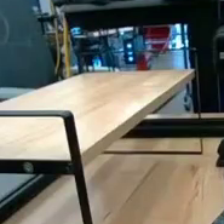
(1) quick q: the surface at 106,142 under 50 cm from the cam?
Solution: yes
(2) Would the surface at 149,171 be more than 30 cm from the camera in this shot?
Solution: yes
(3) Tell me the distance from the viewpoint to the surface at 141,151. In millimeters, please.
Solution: Roughly 718 mm.
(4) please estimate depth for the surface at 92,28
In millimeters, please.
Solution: Somewhere near 1229 mm.
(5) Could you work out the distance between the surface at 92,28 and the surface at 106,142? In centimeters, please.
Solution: About 93.3 cm.
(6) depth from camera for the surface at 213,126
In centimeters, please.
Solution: Estimated at 77.2 cm.
